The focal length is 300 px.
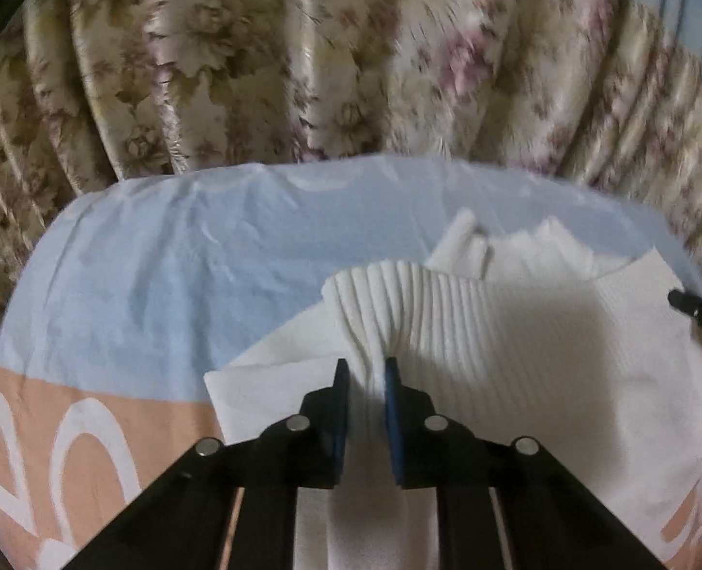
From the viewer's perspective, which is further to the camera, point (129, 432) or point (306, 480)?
point (129, 432)

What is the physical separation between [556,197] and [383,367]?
0.321 meters

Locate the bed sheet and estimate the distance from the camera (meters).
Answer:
(171, 280), 0.190 meters

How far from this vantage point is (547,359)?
14.7cm

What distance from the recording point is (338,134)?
0.468 meters

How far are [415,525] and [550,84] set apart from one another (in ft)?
1.999

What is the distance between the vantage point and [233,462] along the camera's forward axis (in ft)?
0.215

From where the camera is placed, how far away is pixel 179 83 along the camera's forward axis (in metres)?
0.288

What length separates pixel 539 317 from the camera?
16.4cm

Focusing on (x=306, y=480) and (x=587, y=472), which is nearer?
(x=306, y=480)

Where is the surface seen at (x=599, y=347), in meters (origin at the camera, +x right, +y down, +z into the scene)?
(0.173, 0.043, 0.151)

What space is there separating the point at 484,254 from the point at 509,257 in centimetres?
3.7

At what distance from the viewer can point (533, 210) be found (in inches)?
10.55

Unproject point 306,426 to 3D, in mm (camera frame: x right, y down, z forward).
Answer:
(-13, 40, 77)

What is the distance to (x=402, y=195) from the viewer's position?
0.850ft

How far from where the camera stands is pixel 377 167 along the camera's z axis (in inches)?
11.16

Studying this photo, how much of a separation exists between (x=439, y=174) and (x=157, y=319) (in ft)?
0.942

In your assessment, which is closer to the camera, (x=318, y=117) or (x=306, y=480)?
(x=306, y=480)
